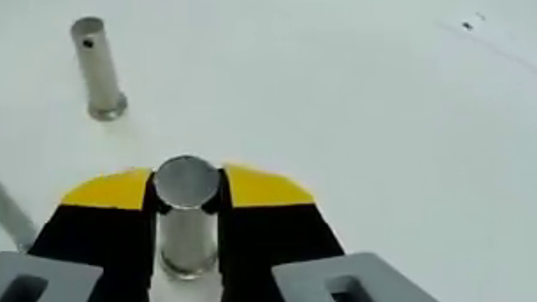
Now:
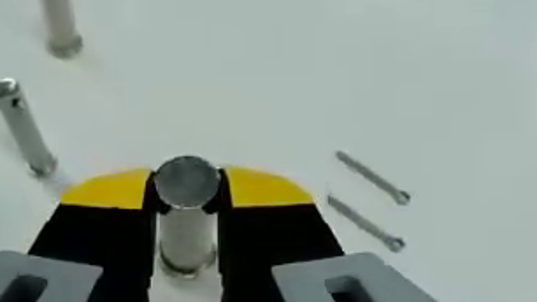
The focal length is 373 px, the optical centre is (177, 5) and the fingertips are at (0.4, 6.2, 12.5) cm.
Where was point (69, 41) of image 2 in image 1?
[111, 103]
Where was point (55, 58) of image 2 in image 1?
[97, 121]
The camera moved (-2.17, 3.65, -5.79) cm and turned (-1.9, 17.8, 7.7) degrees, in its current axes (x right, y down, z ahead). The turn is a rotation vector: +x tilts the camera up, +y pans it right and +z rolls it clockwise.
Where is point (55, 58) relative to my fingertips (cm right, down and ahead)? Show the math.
Match in image 1: (97, 121)
Lens distortion: small
Corrected for the turn = (97, 121) rotated by (1.9, -17.8, -7.7) degrees = (-17, 139)
Disparity in y = 139 - 58 = 81 px
Pixels from centre = 139 - 5 = 134 px
Depth = (focal length * move down - pixels from centre * move ahead) / disparity = (373 * 3.65 - 134 * (-5.79)) / 81 = (1361.45 - (-775.86)) / 81 = 2137.31 / 81 = 26.4 cm
Right of the camera ~ -9.1 cm
Down from the camera ~ 4.0 cm
From the fingertips = (right, down, depth) - fingertips = (-9.1, 4.0, 26.4) - (0.4, 6.2, 12.5) = (-9.5, -2.2, 13.9) cm
Between the fingers? no
